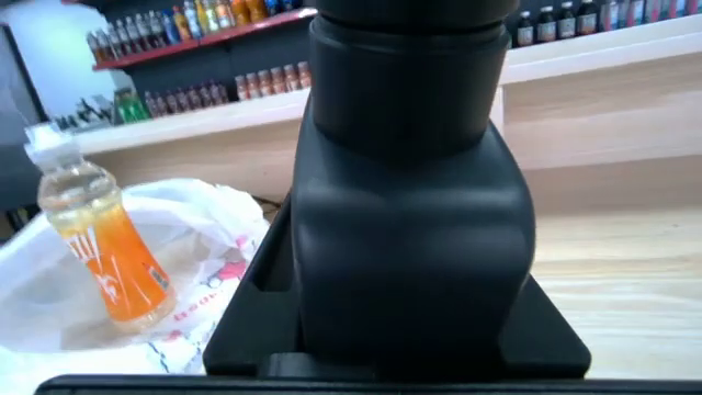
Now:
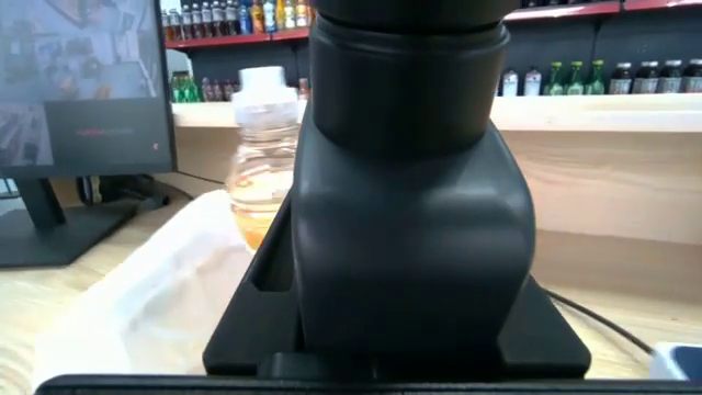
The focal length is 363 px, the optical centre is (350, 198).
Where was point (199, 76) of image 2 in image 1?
[141, 91]
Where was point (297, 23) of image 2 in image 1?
[221, 25]
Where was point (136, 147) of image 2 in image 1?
[35, 181]
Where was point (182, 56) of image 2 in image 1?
[120, 74]
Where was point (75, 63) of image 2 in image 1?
out of view
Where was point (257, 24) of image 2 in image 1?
[183, 32]
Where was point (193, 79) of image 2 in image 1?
[136, 95]
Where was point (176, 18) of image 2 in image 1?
[103, 38]
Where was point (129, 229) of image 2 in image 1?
hidden
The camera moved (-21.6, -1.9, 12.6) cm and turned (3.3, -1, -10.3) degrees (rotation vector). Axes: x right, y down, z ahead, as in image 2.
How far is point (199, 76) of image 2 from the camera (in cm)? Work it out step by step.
Match in image 1: (141, 91)
Lens distortion: small
Corrected for the turn = (141, 91) rotated by (-3.3, 1, 10.3) degrees = (173, 80)
Shift in x = 173 - 199 = -26 px
Pixels from centre = 173 - 350 = -177 px
Depth = (focal length * move right - pixels from centre * move ahead) / shift = (363 * (-21.6) - (-177) * 12.6) / (-26) = (-7840.8 - (-2230.2)) / (-26) = -5610.6 / (-26) = 215.8 cm
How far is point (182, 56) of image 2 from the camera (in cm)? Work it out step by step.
Match in image 1: (120, 74)
Lens distortion: small
Corrected for the turn = (120, 74) rotated by (-3.3, 1, 10.3) degrees = (156, 61)
Shift in x = 156 - 182 = -26 px
Pixels from centre = 156 - 350 = -194 px
Depth = (focal length * move right - pixels from centre * move ahead) / shift = (363 * (-21.6) - (-194) * 12.6) / (-26) = (-7840.8 - (-2444.4)) / (-26) = -5396.4 / (-26) = 207.6 cm
